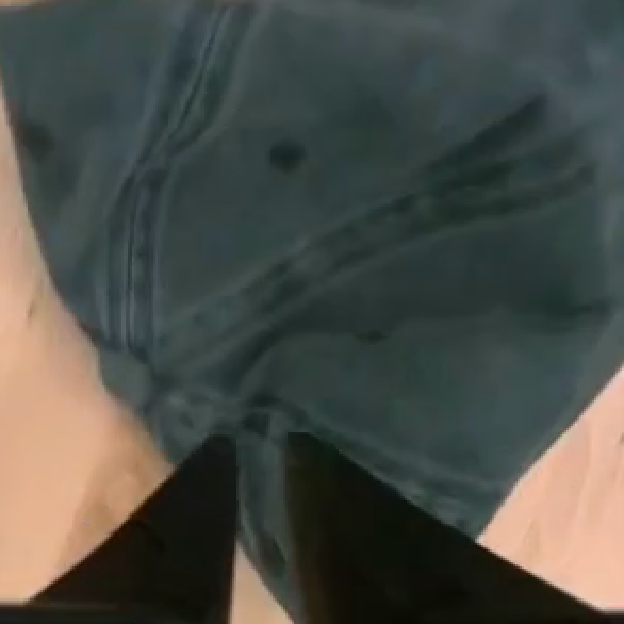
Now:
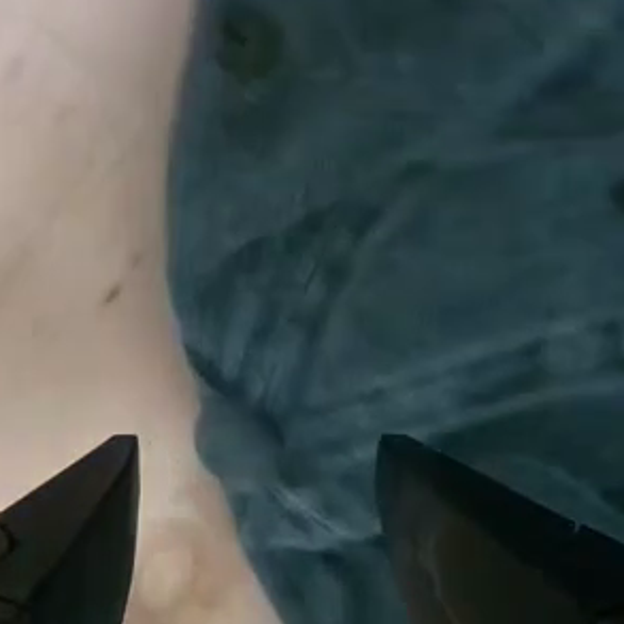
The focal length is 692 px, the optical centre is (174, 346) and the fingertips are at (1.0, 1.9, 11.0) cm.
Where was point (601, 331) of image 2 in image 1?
[321, 243]
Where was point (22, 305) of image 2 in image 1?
out of view
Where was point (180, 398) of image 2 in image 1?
[86, 361]
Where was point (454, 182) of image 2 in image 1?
[183, 181]
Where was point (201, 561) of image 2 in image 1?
[138, 471]
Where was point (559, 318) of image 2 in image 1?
[290, 242]
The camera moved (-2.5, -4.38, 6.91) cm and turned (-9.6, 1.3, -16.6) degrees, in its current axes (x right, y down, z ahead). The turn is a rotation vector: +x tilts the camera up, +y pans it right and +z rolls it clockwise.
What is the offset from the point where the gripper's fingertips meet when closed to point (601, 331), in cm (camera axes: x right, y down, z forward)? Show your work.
Match in image 1: (321, 243)
Lens distortion: small
Without the rotation = (321, 243) rotated by (9.6, -1.3, 16.6) degrees = (351, 169)
Disparity in x = 351 - 601 = -250 px
Pixels from centre = 351 - 174 = 177 px
Depth = (focal length * move right - pixels from centre * move ahead) / disparity = (692 * (-2.5) - 177 * 6.91) / (-250) = (-1730 - 1223.07) / (-250) = -2953.07 / (-250) = 11.8 cm
Right of the camera = (x - centre x) * depth / focal length = (601 - 174) * 11.8 / 692 = 7.3 cm
Down from the camera = (y - centre y) * depth / focal length = (331 - 346) * 11.8 / 692 = -0.3 cm
From the fingertips = (right, down, depth) - fingertips = (7.3, -0.3, 11.8) - (1.0, 1.9, 11.0) = (6.3, -2.2, 0.8) cm
Would closing now pinch that exact spot? no
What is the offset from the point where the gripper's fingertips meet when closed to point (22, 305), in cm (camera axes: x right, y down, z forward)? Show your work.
Match in image 1: out of view, so can't triangulate
Depth ~ 11.6 cm
Right of the camera = (x - centre x) * depth / focal length = (22 - 174) * 11.6 / 692 = -2.5 cm
Down from the camera = (y - centre y) * depth / focal length = (305 - 346) * 11.6 / 692 = -0.7 cm
From the fingertips = (right, down, depth) - fingertips = (-2.5, -0.7, 11.6) - (1.0, 1.9, 11.0) = (-3.5, -2.6, 0.6) cm
Would closing now pinch that exact spot? no
